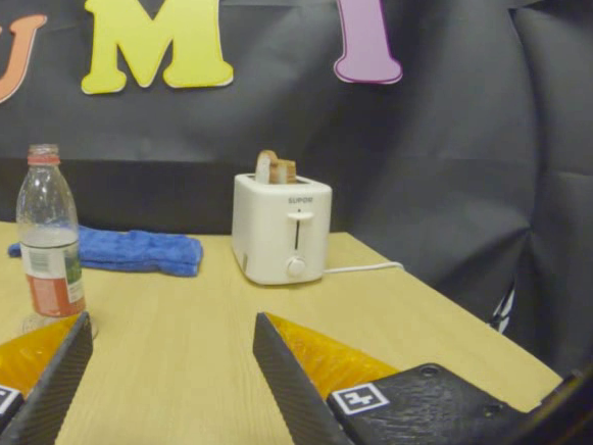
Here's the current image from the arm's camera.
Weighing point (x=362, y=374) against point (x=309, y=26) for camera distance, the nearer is point (x=362, y=374).
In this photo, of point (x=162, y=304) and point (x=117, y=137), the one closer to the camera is point (x=162, y=304).
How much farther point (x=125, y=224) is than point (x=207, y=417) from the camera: 460 mm.
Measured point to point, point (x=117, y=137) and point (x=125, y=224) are 234 mm apart.
